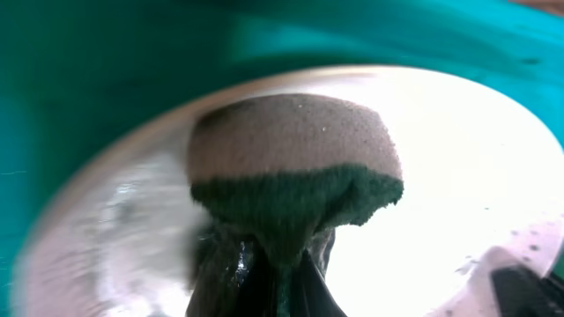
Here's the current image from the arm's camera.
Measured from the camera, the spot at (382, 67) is 2.8in away.
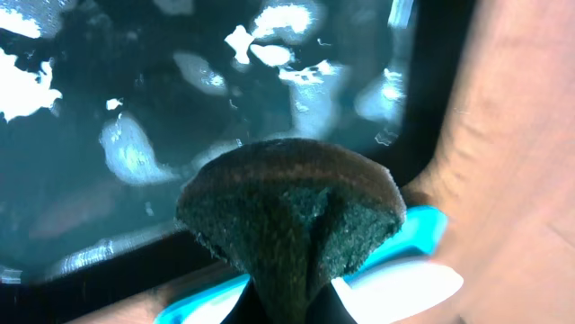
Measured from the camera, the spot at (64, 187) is 5.7in away.
